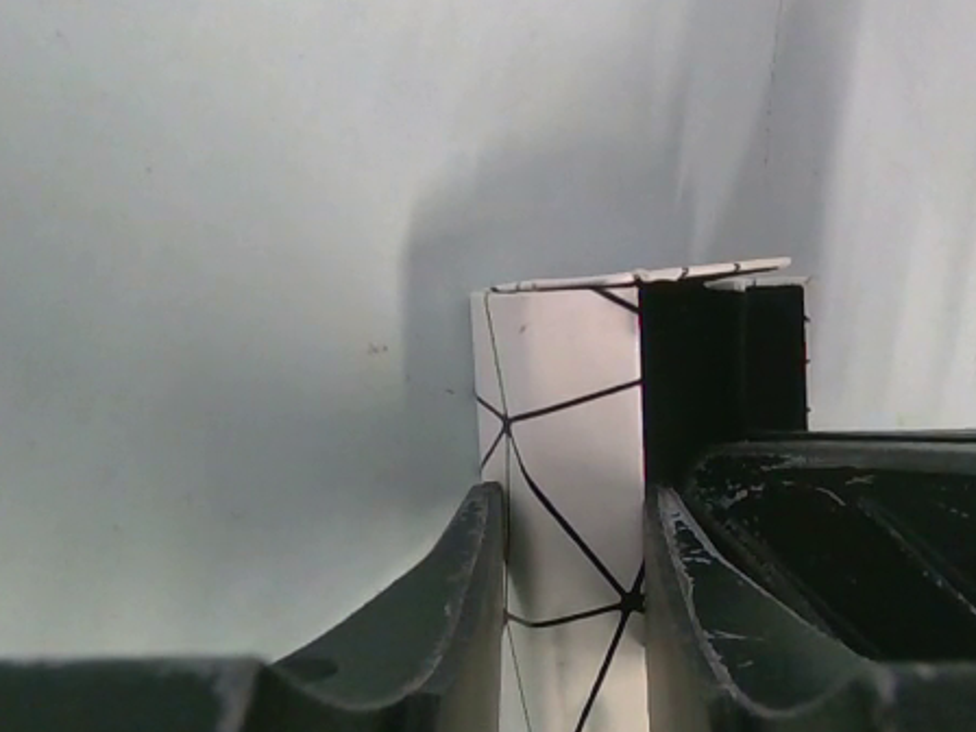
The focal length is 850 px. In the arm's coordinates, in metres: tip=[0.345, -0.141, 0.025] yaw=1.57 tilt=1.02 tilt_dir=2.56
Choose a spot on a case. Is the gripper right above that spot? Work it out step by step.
Case: pixel (560, 399)
Spot straight below the gripper: (578, 484)
Offset right in the image: about -0.009 m
Offset up in the image: about 0.016 m
Image right, in the arm's axes = (cos(yaw), sin(yaw)) = (cos(1.57), sin(1.57)) = (0.001, 1.000)
Image up, in the arm's axes = (-sin(yaw), cos(yaw)) = (-1.000, 0.001)
Move = offset right * image right + offset up * image up = -0.009 * (0.001, 1.000) + 0.016 * (-1.000, 0.001) = (-0.016, -0.009) m
New position = tip + move = (0.345, -0.141) + (-0.016, -0.009) = (0.329, -0.150) m
Distance to move = sqrt((-0.016)^2 + (-0.009)^2) = 0.018 m
Lined up (within 0.02 m)? 0.018 < 0.02, so yes
